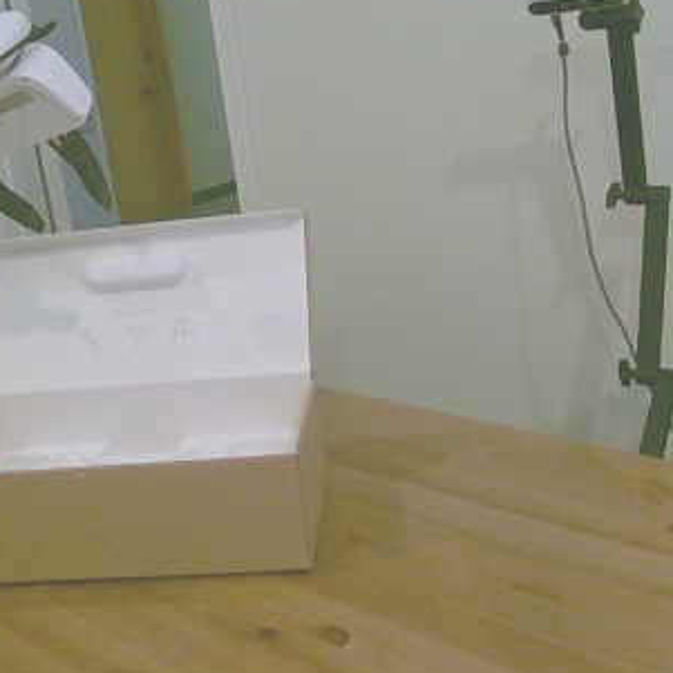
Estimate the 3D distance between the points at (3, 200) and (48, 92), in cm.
16.0
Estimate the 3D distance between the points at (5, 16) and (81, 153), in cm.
13.8
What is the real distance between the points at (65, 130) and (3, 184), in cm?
10.9
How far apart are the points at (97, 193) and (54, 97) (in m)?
0.118
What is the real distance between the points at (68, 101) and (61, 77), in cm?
2.2
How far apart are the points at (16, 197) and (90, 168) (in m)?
0.094
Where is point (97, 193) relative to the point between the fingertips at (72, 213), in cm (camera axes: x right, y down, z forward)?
3.4, -1.7, -3.9
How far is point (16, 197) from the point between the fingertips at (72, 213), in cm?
5.6
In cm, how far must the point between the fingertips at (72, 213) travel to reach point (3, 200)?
6.7
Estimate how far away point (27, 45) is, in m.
0.751
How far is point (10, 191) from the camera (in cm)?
86.7
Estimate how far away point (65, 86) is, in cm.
75.8
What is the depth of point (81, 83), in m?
0.777
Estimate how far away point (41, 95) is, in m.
0.757
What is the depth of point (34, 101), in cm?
76.3
